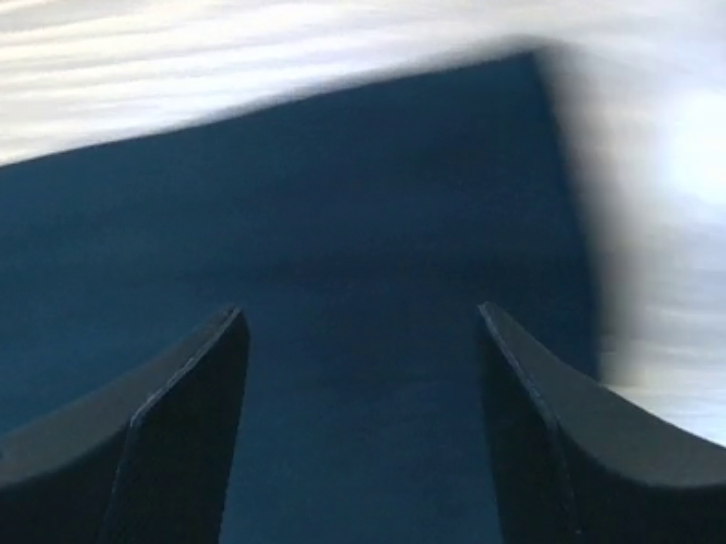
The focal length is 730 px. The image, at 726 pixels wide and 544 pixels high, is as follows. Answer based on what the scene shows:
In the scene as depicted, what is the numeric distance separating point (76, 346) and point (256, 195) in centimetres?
9.4

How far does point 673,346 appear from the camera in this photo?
0.21 m

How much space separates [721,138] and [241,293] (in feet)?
0.51

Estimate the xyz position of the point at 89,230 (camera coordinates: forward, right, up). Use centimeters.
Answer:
(26.4, -9.9, 1.5)

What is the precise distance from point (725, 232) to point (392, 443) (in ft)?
0.39

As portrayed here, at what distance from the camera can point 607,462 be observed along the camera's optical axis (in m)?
0.07

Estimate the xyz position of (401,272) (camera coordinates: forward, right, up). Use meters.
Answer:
(0.228, 0.012, 0.000)

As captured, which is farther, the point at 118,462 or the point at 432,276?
the point at 432,276

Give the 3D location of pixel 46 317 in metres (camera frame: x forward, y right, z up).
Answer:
(0.275, -0.118, -0.017)

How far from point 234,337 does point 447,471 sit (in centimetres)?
11.8

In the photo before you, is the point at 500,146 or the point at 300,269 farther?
the point at 300,269

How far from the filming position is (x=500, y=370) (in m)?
0.12

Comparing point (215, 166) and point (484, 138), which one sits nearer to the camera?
point (484, 138)

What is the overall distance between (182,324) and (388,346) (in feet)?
0.24

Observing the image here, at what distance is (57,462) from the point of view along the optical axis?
76mm

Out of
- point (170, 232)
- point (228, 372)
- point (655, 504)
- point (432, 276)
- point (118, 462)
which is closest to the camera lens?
point (655, 504)

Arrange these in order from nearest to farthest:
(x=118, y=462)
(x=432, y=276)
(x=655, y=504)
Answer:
(x=655, y=504) → (x=118, y=462) → (x=432, y=276)

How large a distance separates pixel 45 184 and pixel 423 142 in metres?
0.14

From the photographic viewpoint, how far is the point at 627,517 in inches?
2.27

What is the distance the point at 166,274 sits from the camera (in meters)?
0.26

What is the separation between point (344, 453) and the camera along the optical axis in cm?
24.3

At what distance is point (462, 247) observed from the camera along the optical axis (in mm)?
221

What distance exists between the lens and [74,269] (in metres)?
0.27
